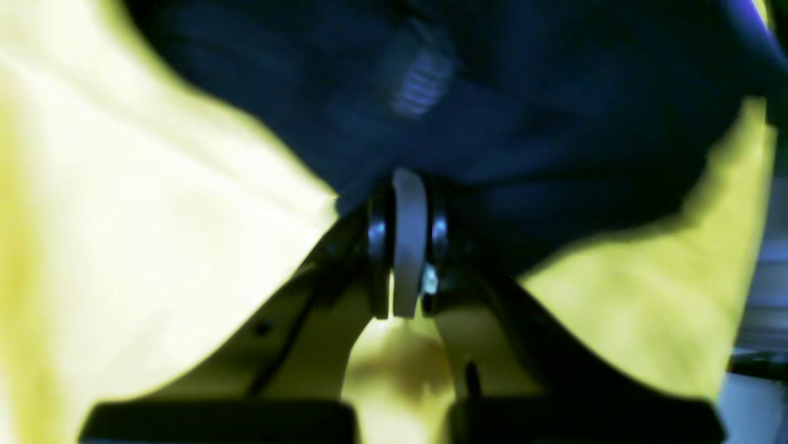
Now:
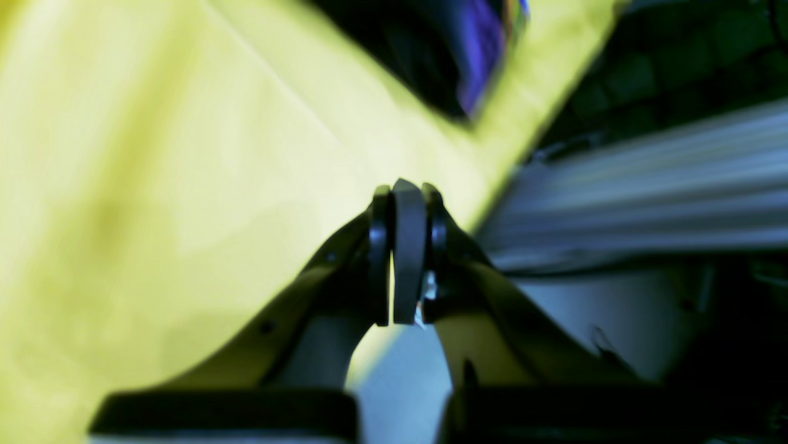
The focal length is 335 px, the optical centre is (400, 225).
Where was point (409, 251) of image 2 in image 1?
moved
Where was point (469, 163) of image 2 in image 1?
[680, 296]
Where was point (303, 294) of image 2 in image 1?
on the gripper
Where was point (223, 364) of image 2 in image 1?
on the gripper
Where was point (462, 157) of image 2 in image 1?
[669, 291]
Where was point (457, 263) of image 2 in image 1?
on the gripper
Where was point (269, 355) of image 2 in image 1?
on the gripper
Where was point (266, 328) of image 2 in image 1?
on the gripper
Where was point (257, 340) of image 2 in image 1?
on the gripper
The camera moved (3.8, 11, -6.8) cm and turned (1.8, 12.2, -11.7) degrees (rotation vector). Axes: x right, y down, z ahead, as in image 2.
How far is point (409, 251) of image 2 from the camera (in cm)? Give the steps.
In image 1: it moved, so can't triangulate
Depth ≈ 9.0 cm
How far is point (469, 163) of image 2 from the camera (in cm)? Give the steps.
In image 1: (680, 296)
Lens distortion: small
Corrected for the turn = (680, 296) rotated by (-1.8, -12.2, 11.7) degrees = (560, 339)
Disparity in y = 339 - 163 = 176 px
Pixels from centre = 339 - 225 = 114 px
Depth = (focal length · move down - pixels from centre · move ahead) / disparity = (335 · 11 - 114 · (-6.8)) / 176 = (3685 - (-775.2)) / 176 = 4460.2 / 176 = 25.3 cm
